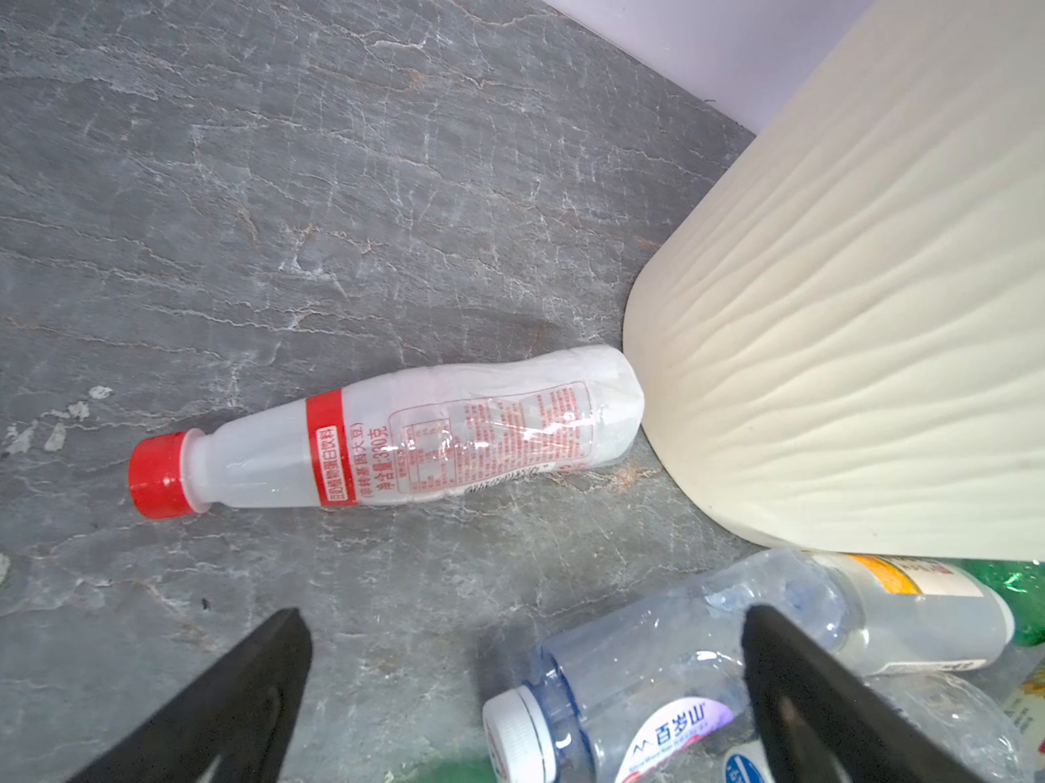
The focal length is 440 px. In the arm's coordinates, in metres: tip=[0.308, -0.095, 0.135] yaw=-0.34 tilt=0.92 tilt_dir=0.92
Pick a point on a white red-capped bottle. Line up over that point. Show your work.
White red-capped bottle: pixel (410, 434)
Where the gripper would land: (412, 610)
Error right in the image ≈ -0.014 m
Error up in the image ≈ 0.062 m
Image right, in the arm's axes = (cos(yaw), sin(yaw)) = (cos(-0.34), sin(-0.34)) = (0.943, -0.333)
Image up, in the arm's axes = (-sin(yaw), cos(yaw)) = (0.333, 0.943)
Move = error right × image right + error up × image up = -0.014 × (0.943, -0.333) + 0.062 × (0.333, 0.943) = (0.007, 0.063) m
Goal = tip + move = (0.308, -0.095) + (0.007, 0.063) = (0.315, -0.032) m
Distance to move = √(0.007² + 0.063²) = 0.063 m
Lined up before moving (within 0.02 m)? 0.063 ≥ 0.02, so no
